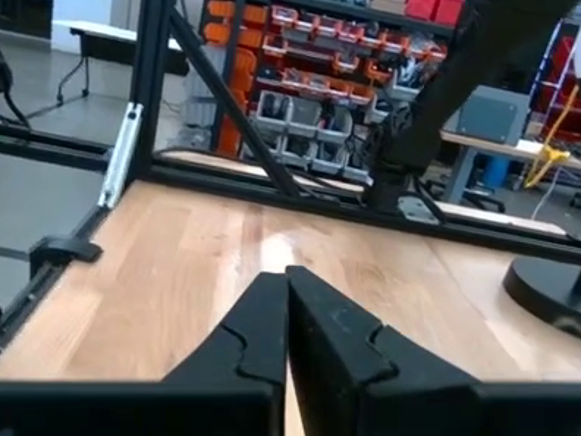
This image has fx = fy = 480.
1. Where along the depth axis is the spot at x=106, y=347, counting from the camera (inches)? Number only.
13.3
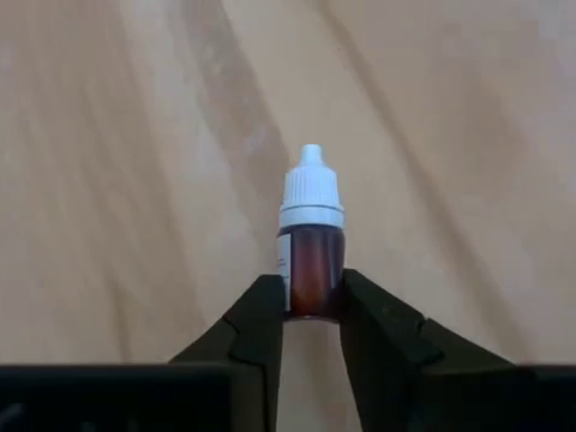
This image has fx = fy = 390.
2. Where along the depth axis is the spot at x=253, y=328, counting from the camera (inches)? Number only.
2.8
